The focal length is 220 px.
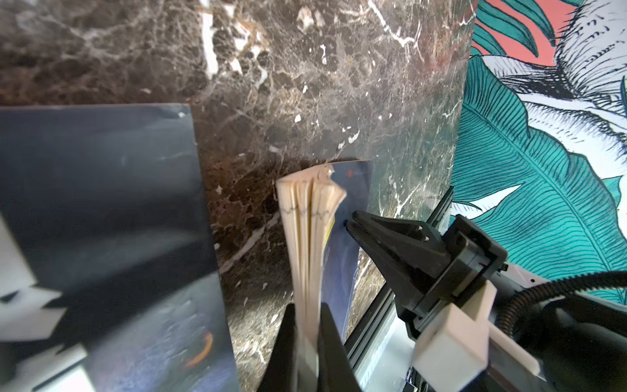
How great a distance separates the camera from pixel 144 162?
7.7cm

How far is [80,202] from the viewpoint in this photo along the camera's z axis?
68 millimetres

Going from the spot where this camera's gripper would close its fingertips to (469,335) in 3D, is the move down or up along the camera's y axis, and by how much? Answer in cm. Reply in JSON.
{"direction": "down", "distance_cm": 1.8}

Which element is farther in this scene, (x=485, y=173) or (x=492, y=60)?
(x=485, y=173)

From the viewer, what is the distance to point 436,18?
0.327 m

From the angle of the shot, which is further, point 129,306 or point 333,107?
point 333,107

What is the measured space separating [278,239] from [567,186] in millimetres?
792

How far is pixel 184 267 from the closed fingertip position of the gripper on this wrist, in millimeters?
56

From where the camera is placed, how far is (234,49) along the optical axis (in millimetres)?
114

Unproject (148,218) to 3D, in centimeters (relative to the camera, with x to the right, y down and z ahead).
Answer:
(-5.9, 1.0, 8.1)

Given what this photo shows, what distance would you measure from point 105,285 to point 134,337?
2.6 centimetres

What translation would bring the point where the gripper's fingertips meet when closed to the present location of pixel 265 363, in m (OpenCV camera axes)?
(-0.031, 0.077, 0.079)

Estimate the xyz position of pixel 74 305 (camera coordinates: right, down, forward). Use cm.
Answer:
(-7.7, 3.6, 7.3)

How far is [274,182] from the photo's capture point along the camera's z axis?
0.148 m

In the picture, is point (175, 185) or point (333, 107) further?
point (333, 107)

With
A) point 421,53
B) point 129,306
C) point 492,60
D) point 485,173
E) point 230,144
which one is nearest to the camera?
point 129,306

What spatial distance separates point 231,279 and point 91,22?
4.88 inches

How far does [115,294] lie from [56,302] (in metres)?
0.014

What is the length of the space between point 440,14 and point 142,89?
0.428 meters

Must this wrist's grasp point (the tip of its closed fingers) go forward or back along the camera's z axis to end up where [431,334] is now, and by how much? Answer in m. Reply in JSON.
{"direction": "forward", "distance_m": 0.025}

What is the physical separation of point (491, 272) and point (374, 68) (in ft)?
0.631

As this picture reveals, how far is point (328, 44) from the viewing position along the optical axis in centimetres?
16.5

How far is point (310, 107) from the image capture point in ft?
0.531

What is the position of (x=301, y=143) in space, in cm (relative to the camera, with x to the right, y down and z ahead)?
(-0.4, -3.1, 16.1)

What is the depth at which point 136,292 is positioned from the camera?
8.4cm

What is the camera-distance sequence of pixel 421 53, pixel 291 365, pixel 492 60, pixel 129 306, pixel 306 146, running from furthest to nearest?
pixel 492 60, pixel 421 53, pixel 306 146, pixel 129 306, pixel 291 365

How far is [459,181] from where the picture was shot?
2.344 feet
